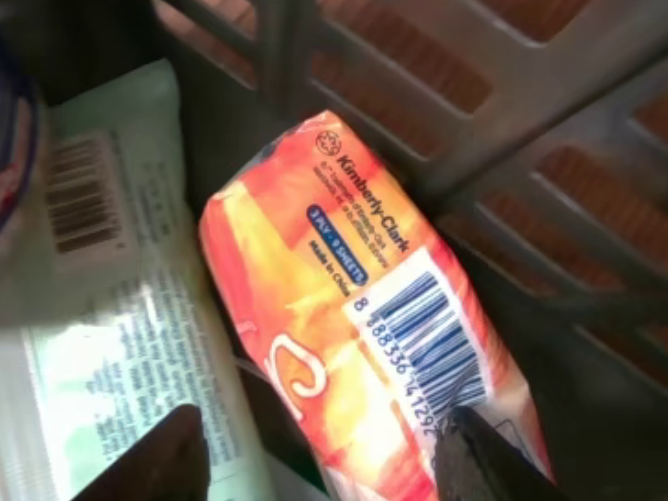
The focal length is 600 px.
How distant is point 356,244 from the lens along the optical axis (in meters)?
0.092

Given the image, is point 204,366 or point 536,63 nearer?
point 536,63

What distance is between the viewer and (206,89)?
0.132 metres

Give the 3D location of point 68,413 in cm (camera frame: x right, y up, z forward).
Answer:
(-5.1, -3.2, 11.4)

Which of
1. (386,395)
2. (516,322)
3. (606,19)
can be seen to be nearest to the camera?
(606,19)

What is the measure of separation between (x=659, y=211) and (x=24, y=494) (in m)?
0.116

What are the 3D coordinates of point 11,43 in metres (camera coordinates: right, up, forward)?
(-0.077, 0.050, 0.138)

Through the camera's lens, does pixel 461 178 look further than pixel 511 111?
Yes

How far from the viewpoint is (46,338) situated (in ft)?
0.381

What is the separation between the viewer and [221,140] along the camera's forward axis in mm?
135

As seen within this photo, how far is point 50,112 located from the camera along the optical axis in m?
0.135

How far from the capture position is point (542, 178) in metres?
0.082

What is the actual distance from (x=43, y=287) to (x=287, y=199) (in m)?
0.058

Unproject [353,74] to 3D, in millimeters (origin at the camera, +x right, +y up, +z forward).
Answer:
(3, 27, 90)

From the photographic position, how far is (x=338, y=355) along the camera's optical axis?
92 millimetres

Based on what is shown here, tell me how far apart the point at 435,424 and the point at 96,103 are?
10.0cm

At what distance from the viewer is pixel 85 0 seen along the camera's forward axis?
13.2 cm

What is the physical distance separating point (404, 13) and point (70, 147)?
0.088 m

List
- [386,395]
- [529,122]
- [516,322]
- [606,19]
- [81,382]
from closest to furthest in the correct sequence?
[606,19], [529,122], [386,395], [81,382], [516,322]

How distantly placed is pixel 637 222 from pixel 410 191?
0.161 ft

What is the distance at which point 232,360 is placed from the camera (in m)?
0.123

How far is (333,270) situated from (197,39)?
59mm
